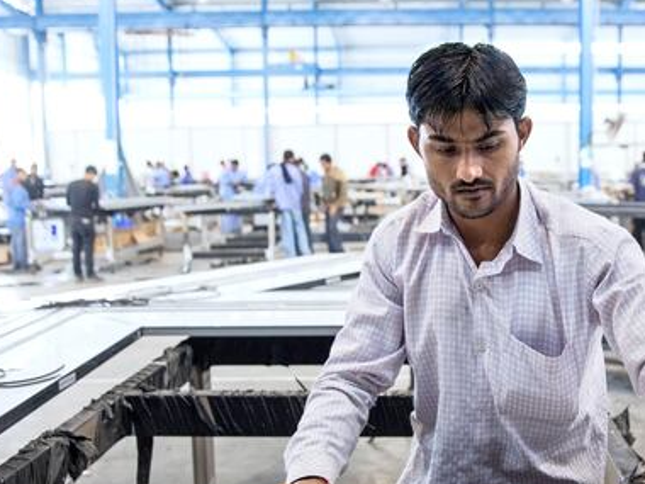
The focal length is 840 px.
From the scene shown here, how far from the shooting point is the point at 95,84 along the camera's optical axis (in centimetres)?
2525

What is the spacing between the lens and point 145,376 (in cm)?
260

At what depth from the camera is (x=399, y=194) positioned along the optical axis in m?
13.6

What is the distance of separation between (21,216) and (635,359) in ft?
32.9

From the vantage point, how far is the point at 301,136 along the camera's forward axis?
1945 cm

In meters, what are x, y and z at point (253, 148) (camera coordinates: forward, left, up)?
(20.01, 1.53, 2.13)

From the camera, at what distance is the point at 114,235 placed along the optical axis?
11.7 meters

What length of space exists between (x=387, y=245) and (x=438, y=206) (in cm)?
12

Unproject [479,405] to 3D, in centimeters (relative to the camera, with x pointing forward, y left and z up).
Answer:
(149, -29, -30)

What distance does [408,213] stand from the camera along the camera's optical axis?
1564 millimetres

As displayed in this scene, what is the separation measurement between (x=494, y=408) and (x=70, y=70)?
2594 centimetres

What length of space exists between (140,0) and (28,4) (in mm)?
3173

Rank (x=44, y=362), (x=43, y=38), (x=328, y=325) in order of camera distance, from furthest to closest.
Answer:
(x=43, y=38)
(x=328, y=325)
(x=44, y=362)

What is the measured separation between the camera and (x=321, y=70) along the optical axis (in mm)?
22547

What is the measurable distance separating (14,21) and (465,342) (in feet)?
48.9

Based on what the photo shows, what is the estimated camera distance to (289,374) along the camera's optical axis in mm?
5151

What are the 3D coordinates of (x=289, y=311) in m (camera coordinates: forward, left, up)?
(3.36, 0.12, -0.28)

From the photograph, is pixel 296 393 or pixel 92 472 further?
pixel 92 472

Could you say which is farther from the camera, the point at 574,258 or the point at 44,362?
the point at 44,362

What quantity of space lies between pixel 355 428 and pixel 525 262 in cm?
41

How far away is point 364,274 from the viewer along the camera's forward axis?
156 cm

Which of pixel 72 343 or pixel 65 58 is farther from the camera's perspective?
pixel 65 58

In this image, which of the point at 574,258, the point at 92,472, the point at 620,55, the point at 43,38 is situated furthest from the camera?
the point at 620,55
